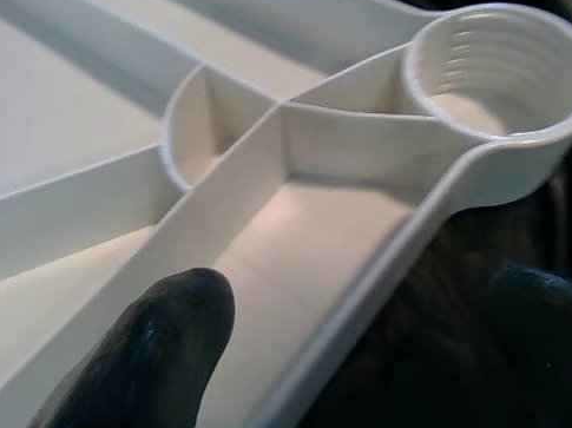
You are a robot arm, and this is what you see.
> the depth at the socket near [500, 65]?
Roughly 15.2cm.
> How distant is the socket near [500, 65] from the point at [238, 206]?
Roughly 9.6cm.
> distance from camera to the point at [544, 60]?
Roughly 14.2cm.
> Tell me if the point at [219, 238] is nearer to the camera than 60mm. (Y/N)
N.
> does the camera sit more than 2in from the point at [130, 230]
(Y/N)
Y.
